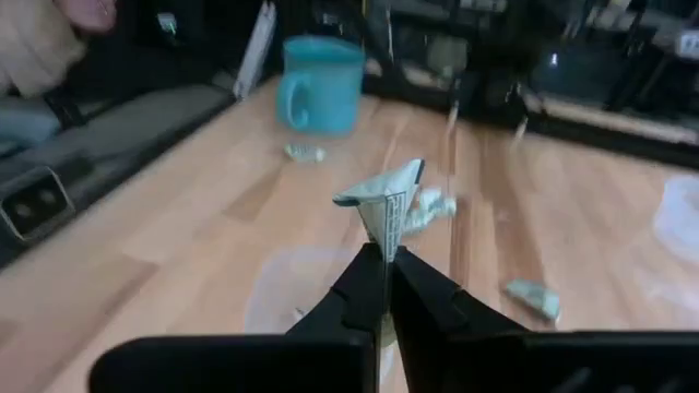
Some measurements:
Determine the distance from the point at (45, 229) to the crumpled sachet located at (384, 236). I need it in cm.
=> about 30.3 centimeters
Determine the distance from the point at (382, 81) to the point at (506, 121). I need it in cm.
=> about 21.4 centimeters
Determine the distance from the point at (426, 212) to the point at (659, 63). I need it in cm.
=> about 299.4 centimeters
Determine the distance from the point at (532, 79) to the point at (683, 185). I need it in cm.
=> about 25.9 centimeters
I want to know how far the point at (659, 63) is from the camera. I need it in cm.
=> about 239.0 centimeters
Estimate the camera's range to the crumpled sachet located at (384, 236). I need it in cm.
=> about 9.8 centimeters
